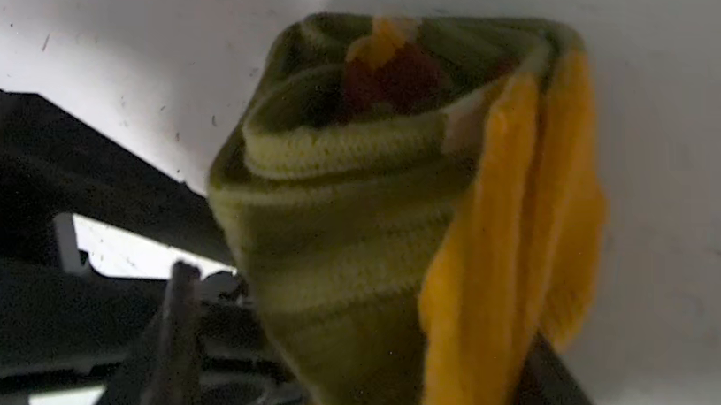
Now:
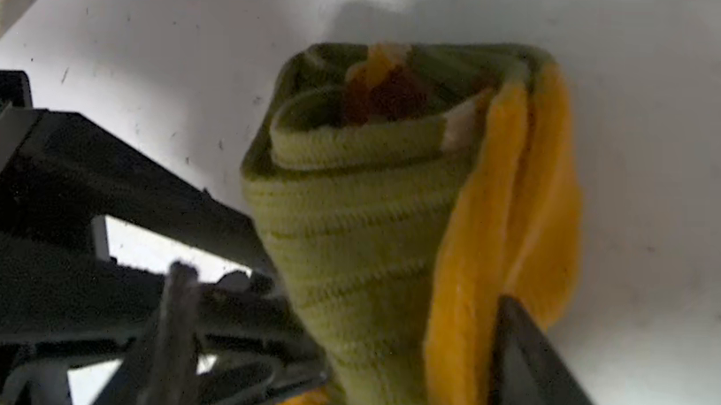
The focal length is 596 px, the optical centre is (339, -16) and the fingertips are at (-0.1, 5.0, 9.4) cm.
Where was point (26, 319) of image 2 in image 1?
out of view
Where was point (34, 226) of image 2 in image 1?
out of view
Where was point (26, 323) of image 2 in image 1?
out of view
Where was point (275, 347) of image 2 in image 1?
[266, 366]
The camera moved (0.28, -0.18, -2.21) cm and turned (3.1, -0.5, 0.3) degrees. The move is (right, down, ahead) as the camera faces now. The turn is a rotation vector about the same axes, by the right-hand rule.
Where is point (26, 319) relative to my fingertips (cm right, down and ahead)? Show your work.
Match in image 1: out of view, so can't triangulate
Depth by eye: about 10.7 cm
Right of the camera: about -5.6 cm
Down from the camera: about 5.6 cm
From the fingertips = (right, down, depth) - fingertips = (-5.6, 5.6, 10.7) - (-0.1, 5.0, 9.4) = (-5.5, 0.6, 1.3) cm
Between the fingers? no
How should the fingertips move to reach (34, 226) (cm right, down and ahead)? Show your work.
Match in image 1: out of view, so can't triangulate
Depth by eye: about 14.4 cm
Right of the camera: about -7.4 cm
Down from the camera: about 5.5 cm
From the fingertips = (right, down, depth) - fingertips = (-7.4, 5.5, 14.4) - (-0.1, 5.0, 9.4) = (-7.3, 0.5, 5.0) cm
Between the fingers? no
